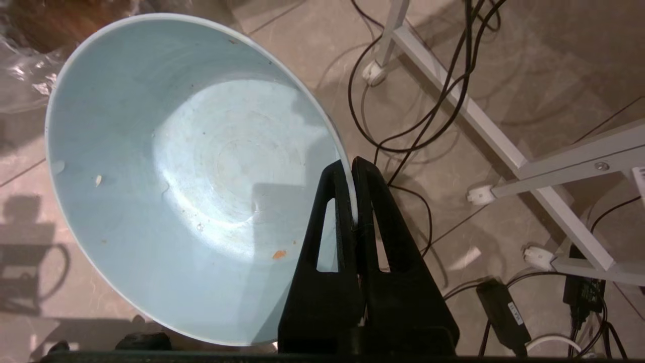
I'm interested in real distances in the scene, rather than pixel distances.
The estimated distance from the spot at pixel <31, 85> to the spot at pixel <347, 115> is 51 centimetres.
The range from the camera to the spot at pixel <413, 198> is 67 centimetres.
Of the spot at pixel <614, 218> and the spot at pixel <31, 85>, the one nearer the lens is the spot at pixel <31, 85>.
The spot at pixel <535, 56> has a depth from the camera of 71 centimetres.
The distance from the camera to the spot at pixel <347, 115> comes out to 70 centimetres.
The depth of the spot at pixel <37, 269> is 67 centimetres.
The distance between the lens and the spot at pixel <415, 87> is 71 centimetres.
